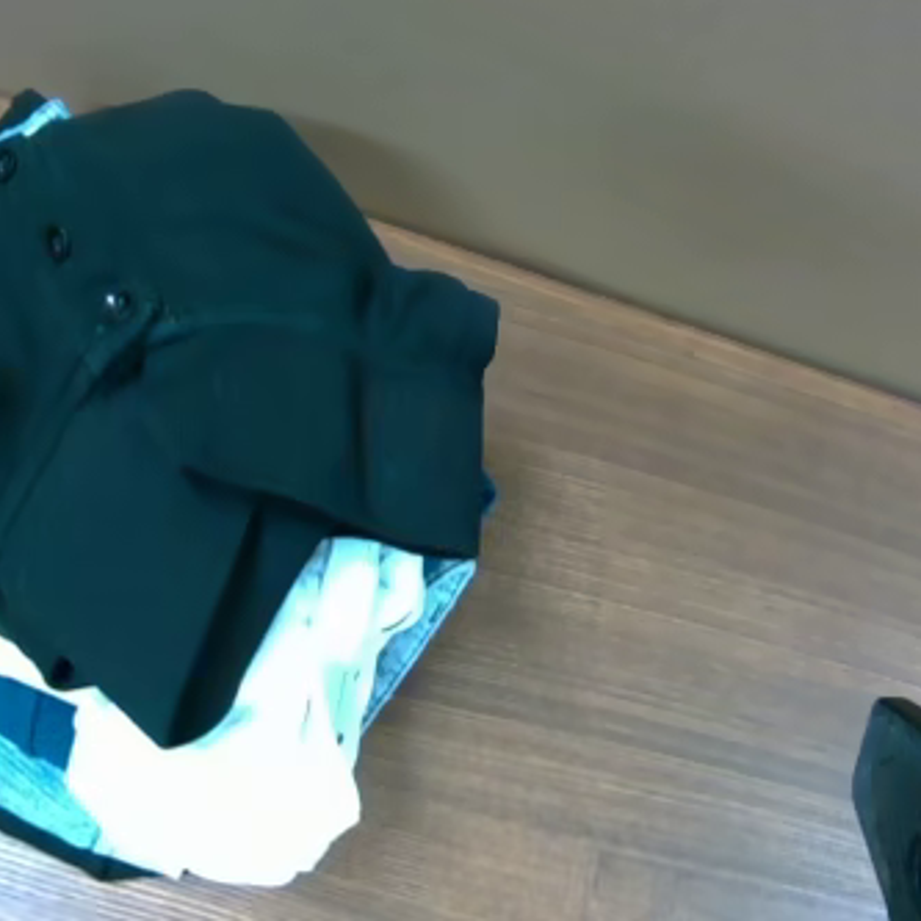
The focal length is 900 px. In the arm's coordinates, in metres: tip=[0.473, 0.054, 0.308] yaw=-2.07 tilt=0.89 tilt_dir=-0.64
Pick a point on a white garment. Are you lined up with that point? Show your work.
White garment: at (253, 742)
Where the gripper would land if lowered vertically: (309, 801)
Offset right in the image ~ -0.019 m
Offset up in the image ~ 0.016 m
Image right, in the arm's axes = (cos(yaw), sin(yaw)) = (cos(-2.07), sin(-2.07)) = (-0.479, -0.878)
Image up, in the arm's axes = (-sin(yaw), cos(yaw)) = (0.878, -0.479)
Move = offset right * image right + offset up * image up = -0.019 * (-0.479, -0.878) + 0.016 * (0.878, -0.479) = (0.023, 0.009) m
New position = tip + move = (0.473, 0.054) + (0.023, 0.009) = (0.496, 0.063) m
Length of the move = sqrt(0.023**2 + 0.009**2) = 0.025 m
Lined up (within 0.02 m)? 0.025 >= 0.02, so no
